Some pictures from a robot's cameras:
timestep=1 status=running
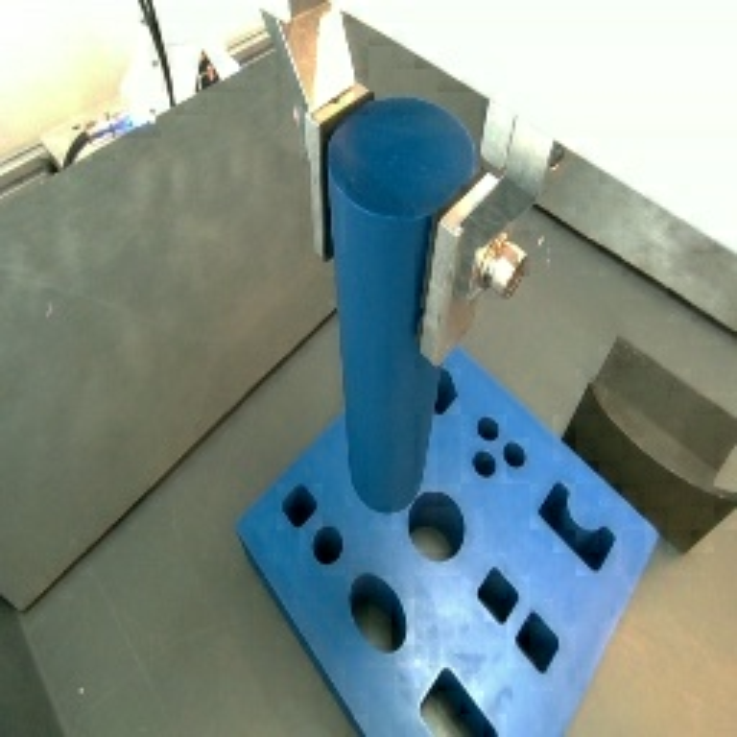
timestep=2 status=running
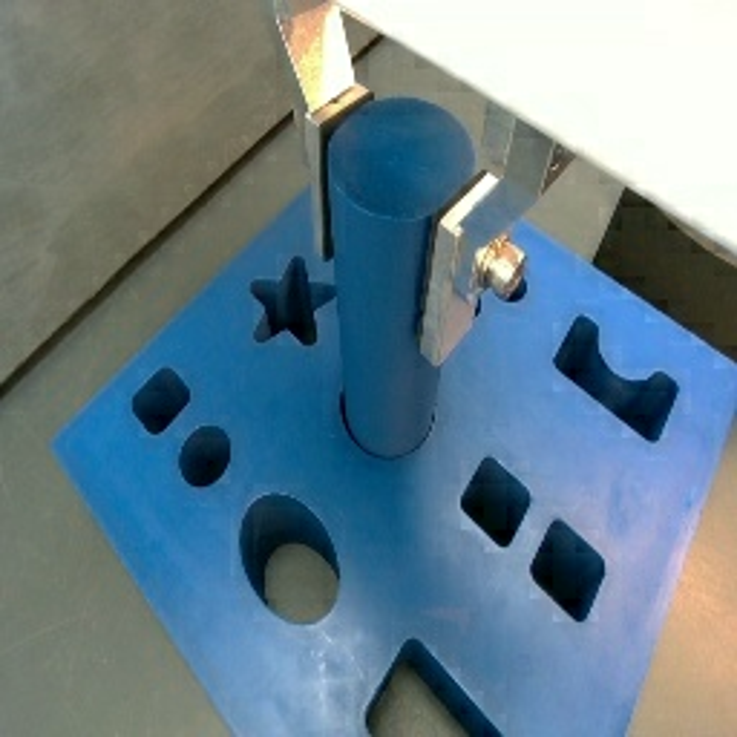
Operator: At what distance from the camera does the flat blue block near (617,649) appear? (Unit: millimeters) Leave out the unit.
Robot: 159
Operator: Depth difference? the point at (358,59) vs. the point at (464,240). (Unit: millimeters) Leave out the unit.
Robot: 314
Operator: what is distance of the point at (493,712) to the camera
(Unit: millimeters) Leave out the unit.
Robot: 152
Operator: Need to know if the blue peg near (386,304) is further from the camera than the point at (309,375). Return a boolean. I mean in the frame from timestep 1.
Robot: False
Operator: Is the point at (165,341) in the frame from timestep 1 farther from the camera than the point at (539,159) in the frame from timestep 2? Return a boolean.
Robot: True
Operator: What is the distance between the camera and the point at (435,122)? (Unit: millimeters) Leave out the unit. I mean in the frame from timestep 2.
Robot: 130
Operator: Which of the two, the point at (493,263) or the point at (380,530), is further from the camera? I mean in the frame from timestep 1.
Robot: point at (380,530)
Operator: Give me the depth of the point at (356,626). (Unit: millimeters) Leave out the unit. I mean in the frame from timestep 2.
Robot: 165
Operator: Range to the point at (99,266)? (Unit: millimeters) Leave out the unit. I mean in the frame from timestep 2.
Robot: 309
